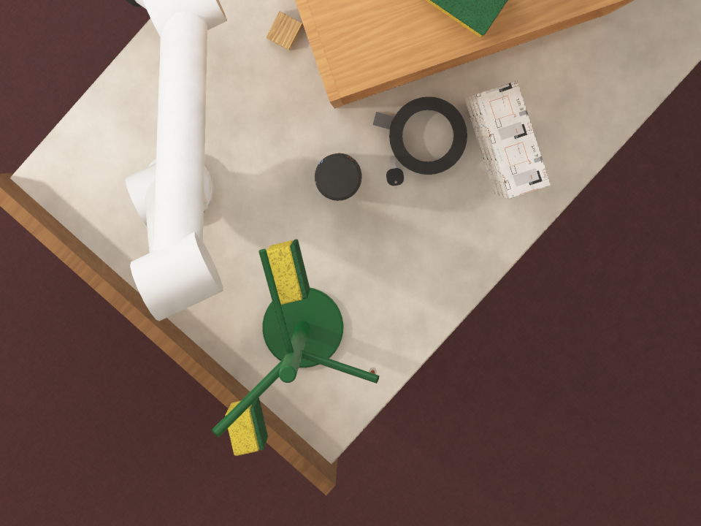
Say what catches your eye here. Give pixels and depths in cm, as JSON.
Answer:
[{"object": "sponge", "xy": [288, 271], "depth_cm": 186.5}, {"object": "box", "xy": [507, 141], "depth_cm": 197.7}]

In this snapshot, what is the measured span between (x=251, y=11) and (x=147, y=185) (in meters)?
0.336

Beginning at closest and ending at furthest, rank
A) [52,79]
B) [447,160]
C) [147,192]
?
[147,192]
[447,160]
[52,79]

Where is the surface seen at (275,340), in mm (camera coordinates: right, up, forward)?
(-111, -114, 2208)

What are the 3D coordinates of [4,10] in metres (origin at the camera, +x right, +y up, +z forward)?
(-0.679, 0.495, 2.918)

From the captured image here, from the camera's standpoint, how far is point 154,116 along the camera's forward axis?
2198mm

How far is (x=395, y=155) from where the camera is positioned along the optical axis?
2.175 metres

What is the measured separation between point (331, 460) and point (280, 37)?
0.633 meters

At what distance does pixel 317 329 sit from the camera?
2.206 meters

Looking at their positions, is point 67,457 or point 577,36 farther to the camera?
point 67,457

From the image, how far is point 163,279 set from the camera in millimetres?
1771

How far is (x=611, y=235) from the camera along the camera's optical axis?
9.656 feet

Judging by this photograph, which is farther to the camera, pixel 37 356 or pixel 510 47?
pixel 37 356

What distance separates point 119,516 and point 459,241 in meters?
1.143

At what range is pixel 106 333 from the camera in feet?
9.732

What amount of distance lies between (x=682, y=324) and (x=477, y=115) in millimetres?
1079

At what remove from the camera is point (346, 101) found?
2.180m

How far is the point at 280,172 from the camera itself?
2203mm
